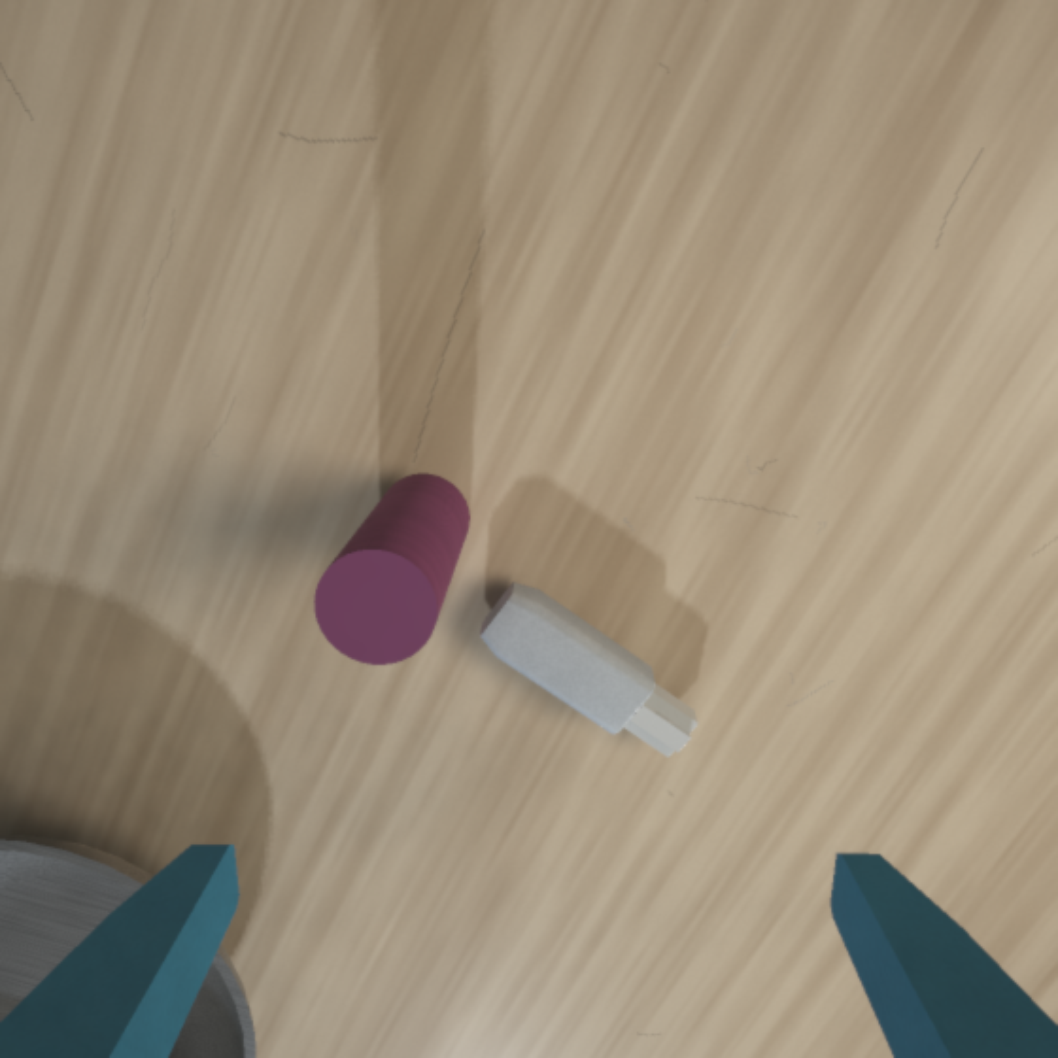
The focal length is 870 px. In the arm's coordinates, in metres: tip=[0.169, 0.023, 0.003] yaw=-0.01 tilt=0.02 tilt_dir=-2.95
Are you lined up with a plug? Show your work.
Plug: pixel (584, 669)
Where the gripper would land: (541, 685)
Offset right in the picture ≈ 0.010 m
Offset up in the picture ≈ 0.011 m
Picture right, in the arm's axes = (cos(yaw), sin(yaw)) = (cos(-0.01), sin(-0.01)) = (1.000, -0.010)
Picture up, in the arm's axes = (-sin(yaw), cos(yaw)) = (0.010, 1.000)
Move = offset right × picture right + offset up × picture up = 0.010 × (1.000, -0.010) + 0.011 × (0.010, 1.000) = (0.010, 0.011) m
Target = tip + move = (0.169, 0.023) + (0.010, 0.011) = (0.179, 0.034) m
Distance to move = √(0.010² + 0.011²) = 0.015 m
Lined up (within 0.02 m)? 0.015 < 0.02, so yes
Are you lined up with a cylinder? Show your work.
Cylinder: pixel (393, 573)
Where the gripper would land: (541, 685)
Offset right in the picture ≈ -0.025 m
Offset up in the picture ≈ 0.050 m
Picture right, in the arm's axes = (cos(yaw), sin(yaw)) = (cos(-0.01), sin(-0.01)) = (1.000, -0.010)
Picture up, in the arm's axes = (-sin(yaw), cos(yaw)) = (0.010, 1.000)
Move = offset right × picture right + offset up × picture up = -0.025 × (1.000, -0.010) + 0.050 × (0.010, 1.000) = (-0.025, 0.050) m
Target = tip + move = (0.169, 0.023) + (-0.025, 0.050) = (0.144, 0.073) m
Distance to move = √((-0.025)² + 0.050²) = 0.056 m
Lined up (within 0.02 m)? 0.056 ≥ 0.02, so no
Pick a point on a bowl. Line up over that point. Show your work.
Bowl: pixel (70, 909)
Where the gripper would land: (541, 685)
Offset right in the picture ≈ -0.128 m
Offset up in the picture ≈ -0.068 m
Picture right, in the arm's axes = (cos(yaw), sin(yaw)) = (cos(-0.01), sin(-0.01)) = (1.000, -0.010)
Picture up, in the arm's axes = (-sin(yaw), cos(yaw)) = (0.010, 1.000)
Move = offset right × picture right + offset up × picture up = -0.128 × (1.000, -0.010) + (-0.068) × (0.010, 1.000) = (-0.129, -0.067) m
Target = tip + move = (0.169, 0.023) + (-0.129, -0.067) = (0.040, -0.044) m
Distance to move = √((-0.129)² + (-0.067)²) = 0.145 m
Lined up already (within 0.02 m)? 0.145 ≥ 0.02, so no
